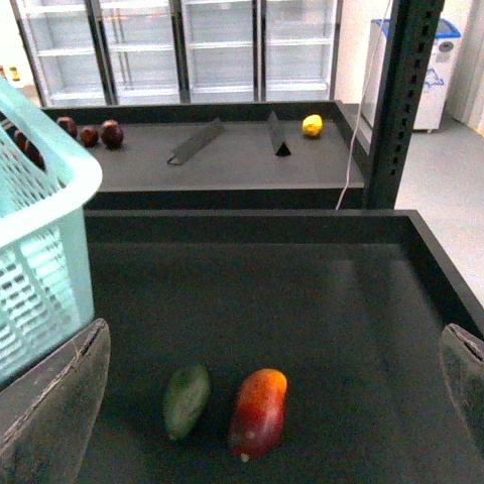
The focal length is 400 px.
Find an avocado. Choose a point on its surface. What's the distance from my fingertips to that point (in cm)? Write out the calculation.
Where the fingertips would meet: at (272, 336), depth ≈ 10.0 cm
Avocado: at (186, 400), depth ≈ 49.2 cm
Ahead = object depth − fingertip depth = 49.2 − 10.0 = 39.2 cm
Right of the fingertips ≈ -7.6 cm
Down from the fingertips ≈ 16.7 cm
Distance = √(ahead² + right² + down²) = √(39.2² + (-7.6)² + 16.7²) = 43.3 cm
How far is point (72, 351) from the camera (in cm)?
8.3
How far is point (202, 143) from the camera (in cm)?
133.2
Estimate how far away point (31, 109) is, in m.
0.339
